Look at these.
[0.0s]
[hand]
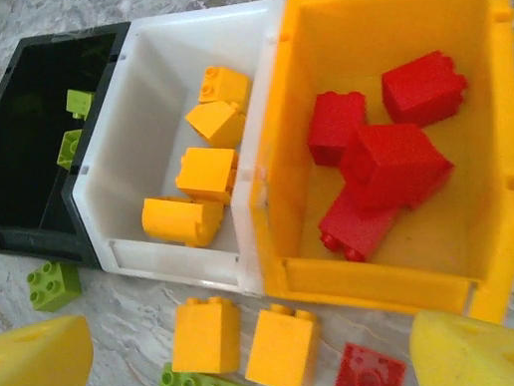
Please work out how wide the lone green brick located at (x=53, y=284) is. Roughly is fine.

Approximately 39mm.

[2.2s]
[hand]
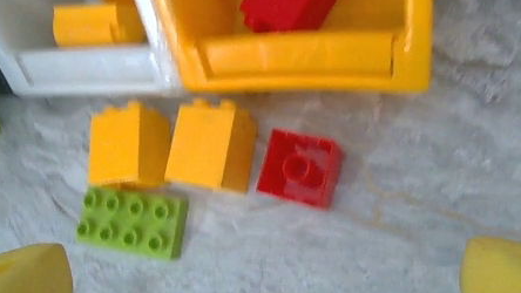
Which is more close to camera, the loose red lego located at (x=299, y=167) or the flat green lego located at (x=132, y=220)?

The loose red lego.

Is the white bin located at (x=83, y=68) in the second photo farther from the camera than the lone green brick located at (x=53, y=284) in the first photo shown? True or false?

False.

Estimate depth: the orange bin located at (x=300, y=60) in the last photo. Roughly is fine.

Approximately 209mm.

